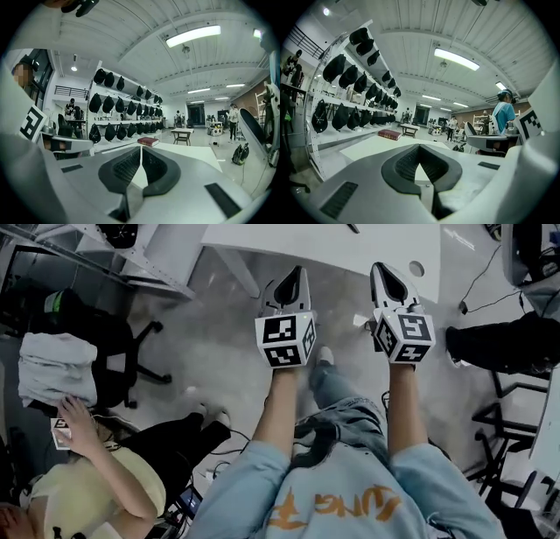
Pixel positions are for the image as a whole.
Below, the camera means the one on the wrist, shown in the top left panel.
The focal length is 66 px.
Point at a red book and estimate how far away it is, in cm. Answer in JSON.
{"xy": [148, 141], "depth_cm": 68.3}
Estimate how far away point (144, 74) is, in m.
2.460
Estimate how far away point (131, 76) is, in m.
2.554
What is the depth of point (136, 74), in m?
2.466
